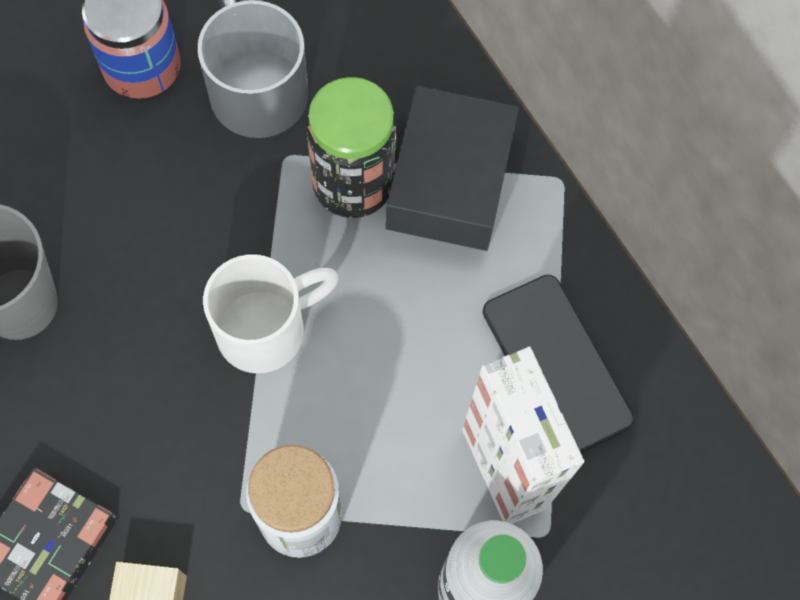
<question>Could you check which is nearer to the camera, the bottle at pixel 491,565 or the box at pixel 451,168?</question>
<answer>bottle</answer>
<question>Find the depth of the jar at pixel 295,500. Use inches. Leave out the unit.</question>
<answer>33.4</answer>
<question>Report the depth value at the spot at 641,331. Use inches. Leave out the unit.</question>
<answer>40.6</answer>
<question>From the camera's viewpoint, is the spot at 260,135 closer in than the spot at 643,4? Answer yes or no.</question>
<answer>Yes.</answer>
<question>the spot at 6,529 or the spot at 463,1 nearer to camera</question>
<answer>spot at 6,529</answer>
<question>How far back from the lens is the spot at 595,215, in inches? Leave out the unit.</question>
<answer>41.9</answer>
